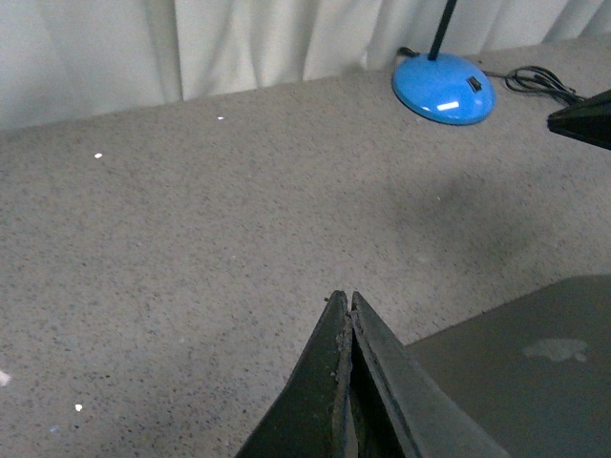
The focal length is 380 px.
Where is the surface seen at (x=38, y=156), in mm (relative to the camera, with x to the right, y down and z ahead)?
(-274, -80, 387)

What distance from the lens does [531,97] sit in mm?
549

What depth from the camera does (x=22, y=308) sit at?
29.7 centimetres

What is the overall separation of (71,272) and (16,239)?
63 mm

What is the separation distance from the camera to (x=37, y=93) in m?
0.386

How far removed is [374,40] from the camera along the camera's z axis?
0.506 meters

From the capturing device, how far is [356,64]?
1.703ft

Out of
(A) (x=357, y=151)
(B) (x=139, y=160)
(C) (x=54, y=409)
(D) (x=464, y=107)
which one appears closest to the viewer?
(C) (x=54, y=409)

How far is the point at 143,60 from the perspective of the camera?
0.400m

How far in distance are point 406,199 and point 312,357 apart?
0.357 m

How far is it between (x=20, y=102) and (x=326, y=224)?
33.8 cm

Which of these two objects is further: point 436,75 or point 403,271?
point 436,75

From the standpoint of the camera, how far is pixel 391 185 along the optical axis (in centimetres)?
41.8

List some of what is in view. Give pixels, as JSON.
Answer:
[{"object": "lid", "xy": [516, 383]}]

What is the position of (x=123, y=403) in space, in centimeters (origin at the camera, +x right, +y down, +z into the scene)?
(-12.9, 12.0, 26.8)

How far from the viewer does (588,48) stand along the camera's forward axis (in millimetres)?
654

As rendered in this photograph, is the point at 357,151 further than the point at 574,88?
No

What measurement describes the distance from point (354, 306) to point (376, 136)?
0.401 meters
